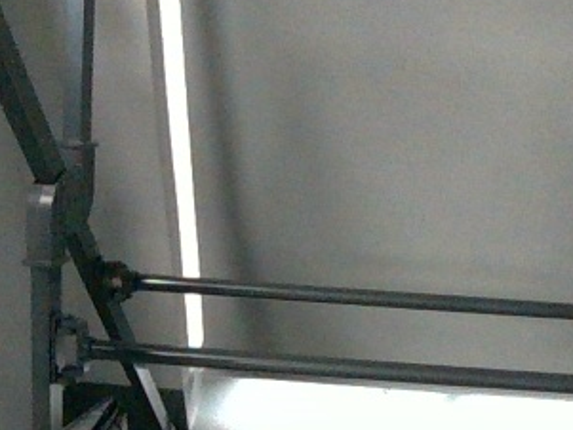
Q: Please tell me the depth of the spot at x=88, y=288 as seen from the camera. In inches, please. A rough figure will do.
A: It's about 43 inches away.
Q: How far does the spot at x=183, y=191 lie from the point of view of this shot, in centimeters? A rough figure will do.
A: It's 137 centimeters away.
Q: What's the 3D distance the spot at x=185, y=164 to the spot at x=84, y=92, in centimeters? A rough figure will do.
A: I get 40 centimeters.
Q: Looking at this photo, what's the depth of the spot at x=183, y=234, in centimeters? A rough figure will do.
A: Estimated at 142 centimeters.
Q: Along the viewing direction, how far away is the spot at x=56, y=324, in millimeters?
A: The camera is 952 millimeters from the spot at x=56, y=324.
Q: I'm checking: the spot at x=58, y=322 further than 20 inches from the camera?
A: Yes.
